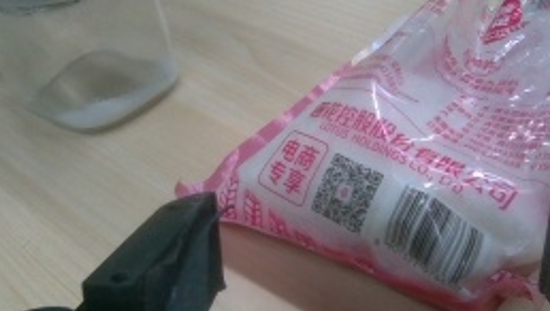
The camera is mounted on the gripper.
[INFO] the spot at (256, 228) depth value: 7.3 inches.
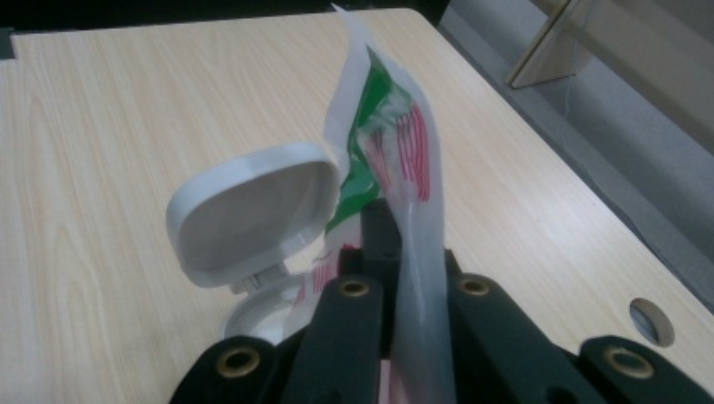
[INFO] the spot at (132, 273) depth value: 10.6 inches.
